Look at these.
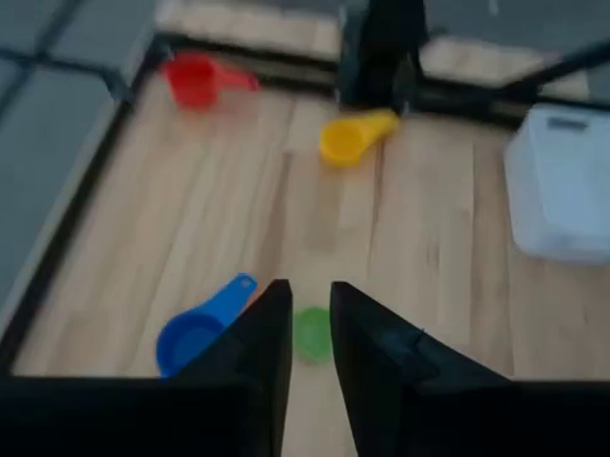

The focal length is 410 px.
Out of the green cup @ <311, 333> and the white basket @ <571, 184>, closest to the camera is the green cup.
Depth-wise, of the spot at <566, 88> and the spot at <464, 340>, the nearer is the spot at <464, 340>.
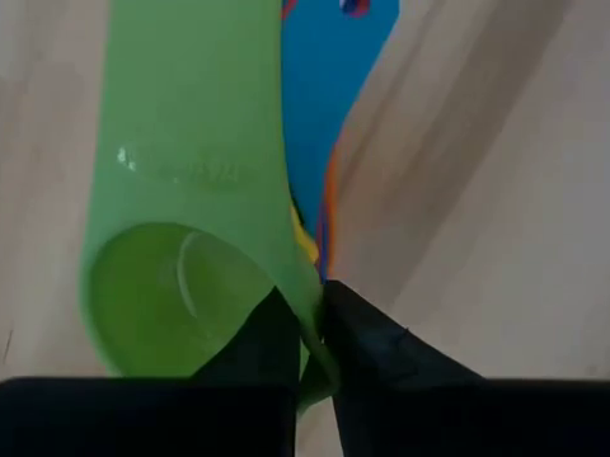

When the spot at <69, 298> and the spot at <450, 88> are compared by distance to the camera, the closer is the spot at <450, 88>.
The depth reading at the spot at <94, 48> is 18.8 cm.
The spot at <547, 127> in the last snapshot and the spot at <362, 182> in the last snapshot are 8.2 cm apart.
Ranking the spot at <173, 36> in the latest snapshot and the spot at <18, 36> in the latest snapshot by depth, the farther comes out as the spot at <18, 36> in the latest snapshot.
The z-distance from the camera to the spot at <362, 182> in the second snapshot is 19.5 cm.
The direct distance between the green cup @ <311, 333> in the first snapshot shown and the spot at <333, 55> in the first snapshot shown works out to 46.6 cm.
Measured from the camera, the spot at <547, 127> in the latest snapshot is 18.5 cm away.
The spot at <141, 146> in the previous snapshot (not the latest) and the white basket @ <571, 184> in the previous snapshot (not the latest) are 58.7 cm apart.
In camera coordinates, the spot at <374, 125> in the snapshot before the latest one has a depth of 60.4 cm.
